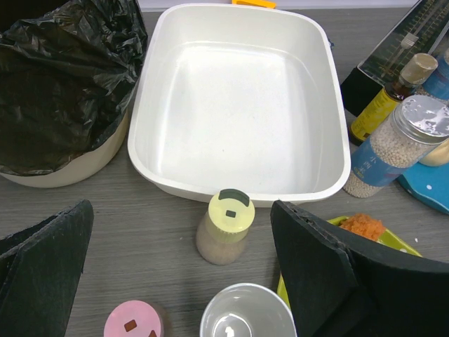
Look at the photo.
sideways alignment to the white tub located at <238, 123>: right: 79 mm
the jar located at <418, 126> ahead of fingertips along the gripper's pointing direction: 148 mm
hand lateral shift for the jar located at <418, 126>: right: 235 mm
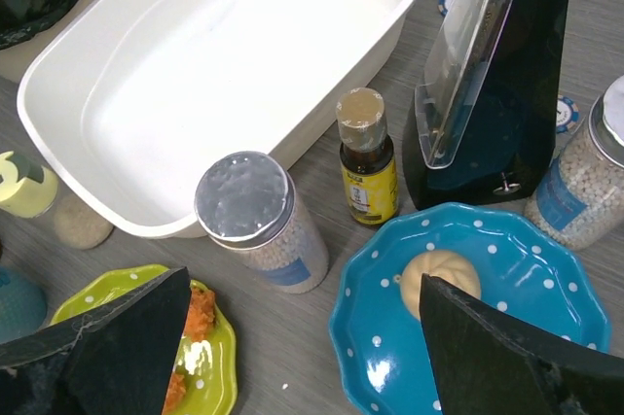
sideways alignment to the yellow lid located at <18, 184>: left: 231 mm
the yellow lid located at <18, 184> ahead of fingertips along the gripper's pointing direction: 159 mm
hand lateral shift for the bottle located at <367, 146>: right: 37 mm
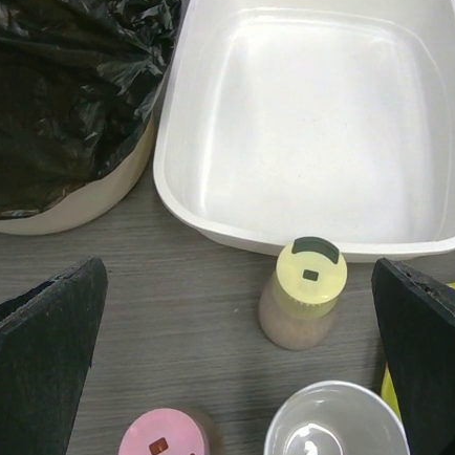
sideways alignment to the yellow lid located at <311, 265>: right: 41 mm
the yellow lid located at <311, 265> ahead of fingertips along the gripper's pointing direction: 81 mm
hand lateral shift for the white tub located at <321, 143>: right: 73 mm
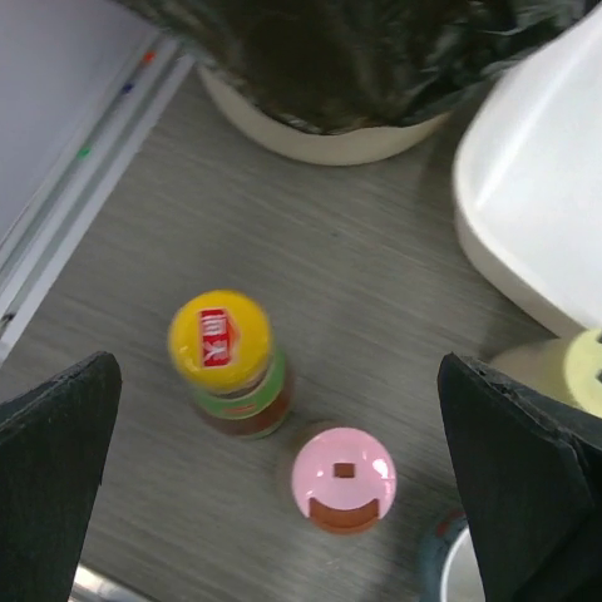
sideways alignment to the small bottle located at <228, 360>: left: 18 mm
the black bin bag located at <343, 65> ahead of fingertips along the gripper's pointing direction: 159 mm
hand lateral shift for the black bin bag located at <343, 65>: right: 25 mm
